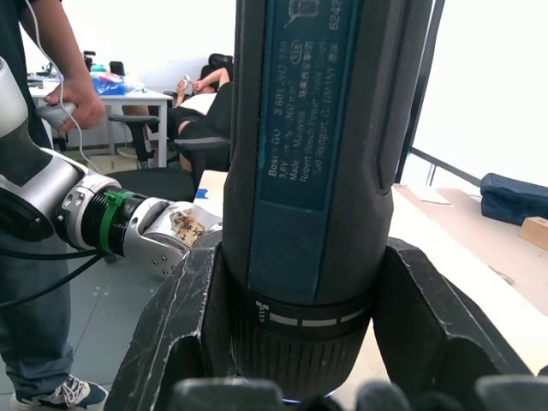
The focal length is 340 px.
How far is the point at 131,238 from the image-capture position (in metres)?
0.25

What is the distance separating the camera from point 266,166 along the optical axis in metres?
0.06

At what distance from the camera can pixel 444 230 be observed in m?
0.53

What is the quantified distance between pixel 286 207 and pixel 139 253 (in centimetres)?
22.1

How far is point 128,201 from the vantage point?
0.874 ft

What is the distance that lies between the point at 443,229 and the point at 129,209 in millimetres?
478

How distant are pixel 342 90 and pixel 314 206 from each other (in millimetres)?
21

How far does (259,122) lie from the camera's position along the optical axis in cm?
6.3

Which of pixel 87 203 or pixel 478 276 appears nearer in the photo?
pixel 87 203

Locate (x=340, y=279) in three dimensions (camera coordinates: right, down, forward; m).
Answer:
(0.013, 0.015, 0.070)

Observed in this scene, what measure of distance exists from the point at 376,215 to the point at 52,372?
1081mm

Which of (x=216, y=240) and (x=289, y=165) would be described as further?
(x=216, y=240)

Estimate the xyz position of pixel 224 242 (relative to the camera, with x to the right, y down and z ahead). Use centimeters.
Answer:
(-1.2, 0.9, 7.7)

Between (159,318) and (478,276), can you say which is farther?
(478,276)

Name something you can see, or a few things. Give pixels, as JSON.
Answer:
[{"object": "person", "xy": [31, 304]}]

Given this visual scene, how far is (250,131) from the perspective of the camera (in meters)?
0.06

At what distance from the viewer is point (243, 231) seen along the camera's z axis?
7.1 centimetres

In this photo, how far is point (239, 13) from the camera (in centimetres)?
6.3
